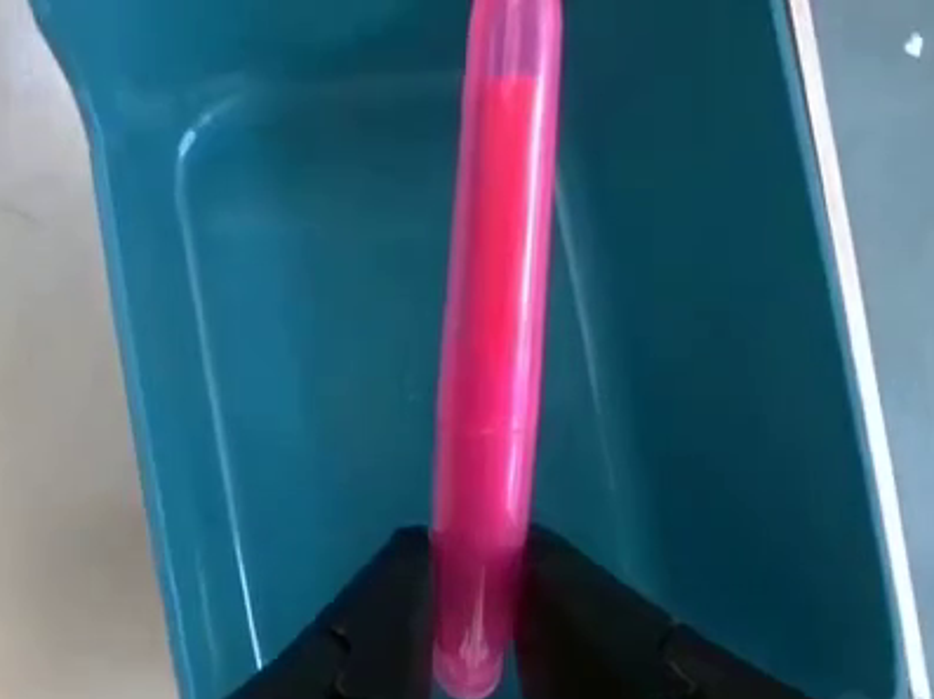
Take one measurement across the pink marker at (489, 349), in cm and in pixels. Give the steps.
Real size ~ 1.2 cm
Edges: (444, 347), (545, 353)
Size in pixels = sqrt((545 - 444)**2 + (353 - 347)**2) = 101 px
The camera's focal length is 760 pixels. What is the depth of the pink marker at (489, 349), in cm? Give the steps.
Depth = focal length * real size / size in pixels = 760 * 1.2 / 101 = 9.0 cm
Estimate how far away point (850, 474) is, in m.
0.158
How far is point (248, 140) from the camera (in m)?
0.209
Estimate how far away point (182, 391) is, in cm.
19.4
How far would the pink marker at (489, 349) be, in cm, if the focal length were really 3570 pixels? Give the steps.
Depth = focal length * real size / size in pixels = 3570 * 1.2 / 101 = 42.4 cm
